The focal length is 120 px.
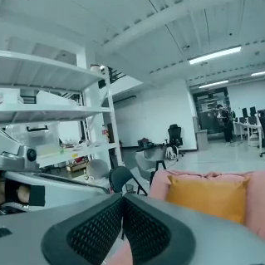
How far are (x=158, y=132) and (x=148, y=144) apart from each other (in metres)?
0.627

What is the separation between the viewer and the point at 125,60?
113.95 inches

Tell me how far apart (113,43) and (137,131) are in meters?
3.801

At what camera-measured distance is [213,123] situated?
16.535ft

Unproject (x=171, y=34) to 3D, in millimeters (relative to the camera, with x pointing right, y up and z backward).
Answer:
(809, 1961, -2101)

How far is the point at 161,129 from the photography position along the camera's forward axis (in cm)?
493.9

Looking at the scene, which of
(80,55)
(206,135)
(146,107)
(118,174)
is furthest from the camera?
(146,107)

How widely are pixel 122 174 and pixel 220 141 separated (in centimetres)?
548.7

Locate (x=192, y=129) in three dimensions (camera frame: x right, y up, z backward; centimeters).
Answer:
(222.8, 12.0, -446.7)

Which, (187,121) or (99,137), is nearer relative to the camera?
(99,137)

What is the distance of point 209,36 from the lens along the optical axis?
215.0 centimetres

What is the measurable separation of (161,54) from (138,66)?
2.433 ft

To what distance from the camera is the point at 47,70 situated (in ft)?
3.272

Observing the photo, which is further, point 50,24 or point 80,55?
point 80,55

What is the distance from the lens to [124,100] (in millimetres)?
5517

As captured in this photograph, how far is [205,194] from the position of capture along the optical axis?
19.15 inches

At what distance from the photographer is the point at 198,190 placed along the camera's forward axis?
1.683ft
